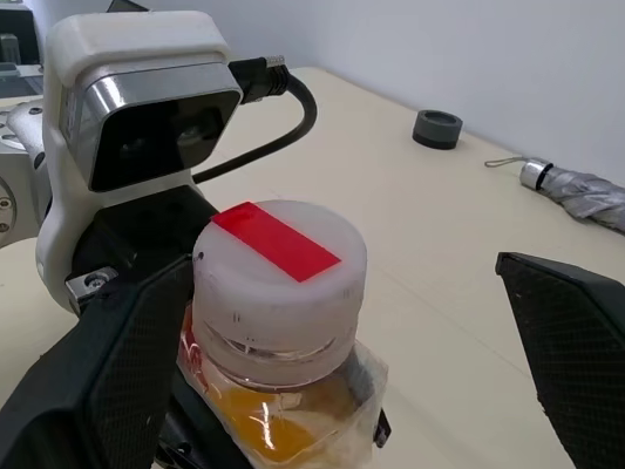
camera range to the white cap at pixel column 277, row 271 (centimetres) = 10
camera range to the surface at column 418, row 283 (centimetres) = 39
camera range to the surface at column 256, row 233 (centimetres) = 11
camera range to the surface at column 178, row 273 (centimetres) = 9
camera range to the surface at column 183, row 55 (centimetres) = 13
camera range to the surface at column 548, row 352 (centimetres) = 9
